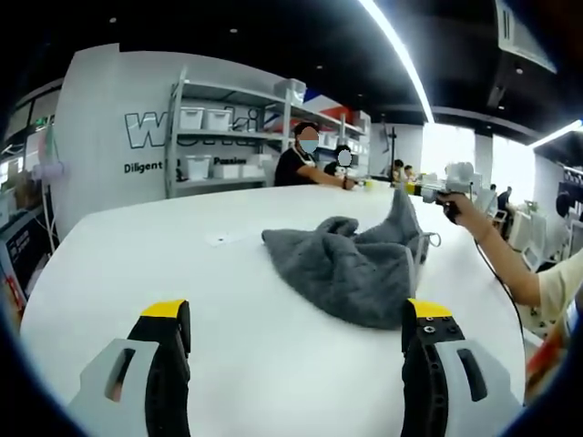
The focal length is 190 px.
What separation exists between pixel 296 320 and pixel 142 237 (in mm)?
415

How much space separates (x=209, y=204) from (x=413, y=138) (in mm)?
6484

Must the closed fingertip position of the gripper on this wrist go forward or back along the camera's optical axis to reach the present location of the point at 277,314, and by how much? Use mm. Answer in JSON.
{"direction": "forward", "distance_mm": 81}

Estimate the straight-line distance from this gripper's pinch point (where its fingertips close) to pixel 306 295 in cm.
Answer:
12.5

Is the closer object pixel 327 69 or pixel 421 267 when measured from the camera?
pixel 421 267

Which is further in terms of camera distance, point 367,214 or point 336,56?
point 336,56

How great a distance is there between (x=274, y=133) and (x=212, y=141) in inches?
42.35

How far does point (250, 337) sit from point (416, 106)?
19.592ft

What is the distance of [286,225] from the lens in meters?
0.517

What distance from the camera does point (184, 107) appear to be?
146.7 centimetres

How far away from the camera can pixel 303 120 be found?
11.646 feet

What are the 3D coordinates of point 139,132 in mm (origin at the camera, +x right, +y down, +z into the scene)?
(-1881, -1036, 1600)

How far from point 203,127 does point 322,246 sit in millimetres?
2140

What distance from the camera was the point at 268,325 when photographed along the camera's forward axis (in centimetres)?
18.7

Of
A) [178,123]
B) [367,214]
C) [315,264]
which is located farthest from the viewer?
[178,123]

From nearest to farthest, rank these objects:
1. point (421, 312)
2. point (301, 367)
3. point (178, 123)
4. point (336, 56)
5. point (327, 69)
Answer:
point (421, 312) → point (301, 367) → point (178, 123) → point (336, 56) → point (327, 69)

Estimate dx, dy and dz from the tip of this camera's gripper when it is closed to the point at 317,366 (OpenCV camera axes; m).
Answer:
(0.023, 0.085, 0.013)

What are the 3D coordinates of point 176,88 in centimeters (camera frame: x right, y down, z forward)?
(-145.5, -158.3, 163.4)

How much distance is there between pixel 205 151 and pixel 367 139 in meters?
4.321

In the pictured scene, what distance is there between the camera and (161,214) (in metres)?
0.552

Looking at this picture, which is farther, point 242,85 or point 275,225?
point 242,85

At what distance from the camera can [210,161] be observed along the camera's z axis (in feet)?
8.049

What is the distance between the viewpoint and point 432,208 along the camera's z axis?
94.5cm

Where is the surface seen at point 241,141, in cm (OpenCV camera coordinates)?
(-81.5, -117.0, 272.6)

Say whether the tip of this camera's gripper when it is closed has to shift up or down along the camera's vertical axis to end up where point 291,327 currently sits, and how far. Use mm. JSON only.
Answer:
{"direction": "down", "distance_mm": 69}

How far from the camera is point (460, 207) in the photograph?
325 mm

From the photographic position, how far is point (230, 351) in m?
0.145
